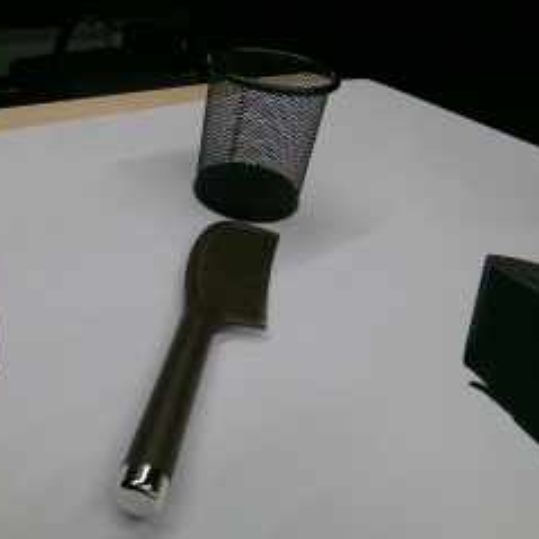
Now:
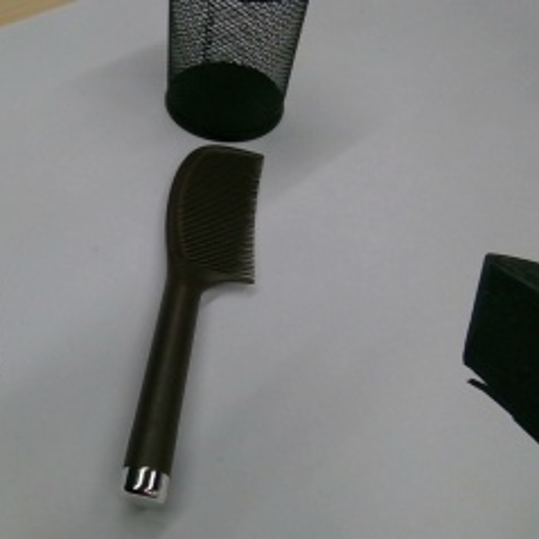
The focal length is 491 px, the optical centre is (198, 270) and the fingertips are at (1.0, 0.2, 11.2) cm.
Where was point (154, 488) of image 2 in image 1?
[153, 487]
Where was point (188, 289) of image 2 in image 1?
[203, 322]
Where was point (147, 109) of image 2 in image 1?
[175, 191]
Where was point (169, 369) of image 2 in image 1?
[179, 383]
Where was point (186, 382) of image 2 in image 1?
[193, 402]
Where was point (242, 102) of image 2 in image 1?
[261, 193]
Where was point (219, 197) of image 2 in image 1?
[237, 259]
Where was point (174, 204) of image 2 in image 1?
[195, 258]
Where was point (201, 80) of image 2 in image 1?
[227, 173]
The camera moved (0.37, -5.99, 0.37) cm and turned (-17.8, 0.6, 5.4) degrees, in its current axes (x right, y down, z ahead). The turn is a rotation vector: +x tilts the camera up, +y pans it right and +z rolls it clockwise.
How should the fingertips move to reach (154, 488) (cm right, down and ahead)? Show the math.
Same point in image 1: (153, 487)
Lens distortion: small
Corrected for the turn = (153, 487) rotated by (17.8, -0.6, -5.4) degrees = (164, 325)
Disparity in y = 325 − 488 = -163 px
Pixels from centre = 325 − 270 = 55 px
Depth = (focal length × move down − pixels from centre × move ahead) / disparity = (491 × (-5.99) − 55 × 0.37) / (-163) = (-2941.09 − 20.35) / (-163) = -2961.44 / (-163) = 18.2 cm
Right of the camera = (x − centre x) × depth / focal length = (154 − 198) × 18.2 / 491 = -1.6 cm
Down from the camera = (y − centre y) × depth / focal length = (488 − 270) × 18.2 / 491 = 8.1 cm
Offset = (right, down, depth) − fingertips = (-1.6, 8.1, 18.2) − (1.0, 0.2, 11.2) = (-2.6, 7.9, 7.0) cm
Between the fingers? no
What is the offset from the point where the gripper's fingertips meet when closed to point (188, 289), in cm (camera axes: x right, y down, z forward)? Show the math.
Same point in image 1: (203, 322)
Lens distortion: small
Corrected for the turn = (203, 322) rotated by (17.8, -0.6, -5.4) degrees = (195, 168)
Disparity in y = 168 − 289 = -121 px
Pixels from centre = 168 − 270 = -102 px
Depth = (focal length × move down − pixels from centre × move ahead) / disparity = (491 × (-5.99) − (-102) × 0.37) / (-121) = (-2941.09 − (-37.74)) / (-121) = -2903.35 / (-121) = 24.0 cm
Right of the camera = (x − centre x) × depth / focal length = (188 − 198) × 24.0 / 491 = -0.5 cm
Down from the camera = (y − centre y) × depth / focal length = (289 − 270) × 24.0 / 491 = 0.9 cm
Offset = (right, down, depth) − fingertips = (-0.5, 0.9, 24.0) − (1.0, 0.2, 11.2) = (-1.5, 0.7, 12.8) cm
Between the fingers? no
